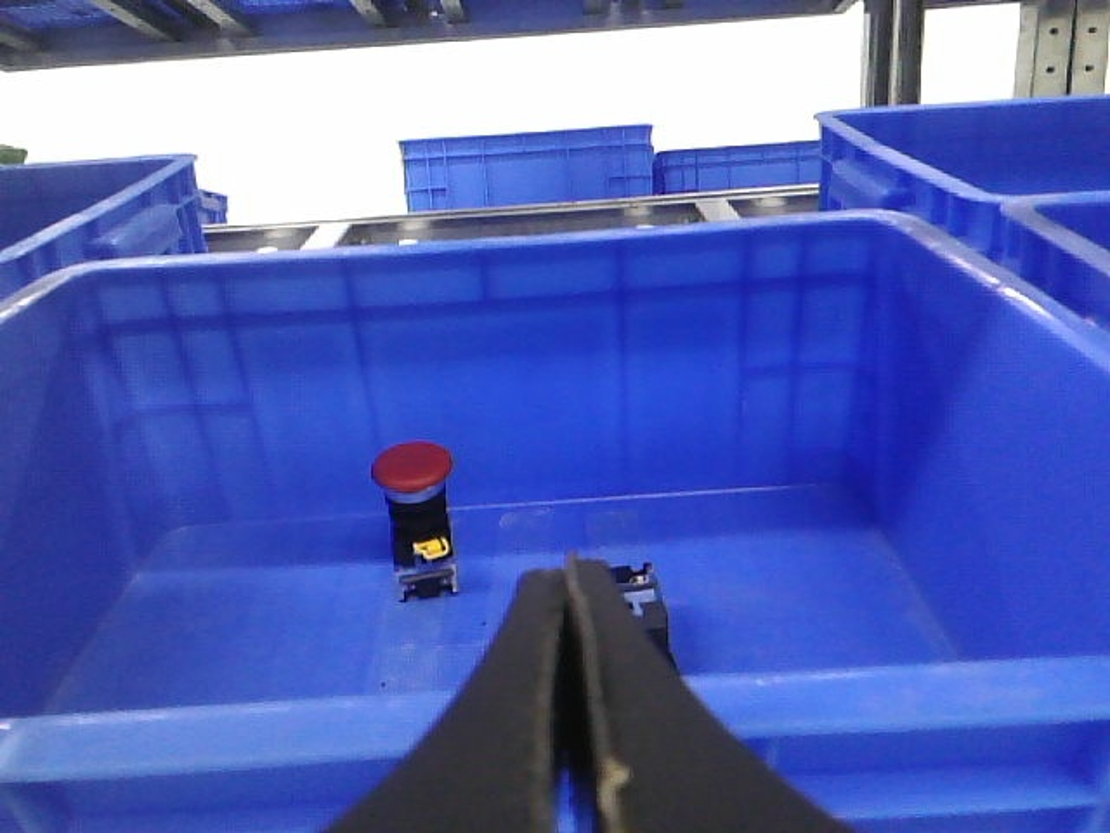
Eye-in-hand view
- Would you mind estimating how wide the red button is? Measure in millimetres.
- 37 mm.
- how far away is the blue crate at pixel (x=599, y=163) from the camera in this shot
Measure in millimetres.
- 1443 mm.
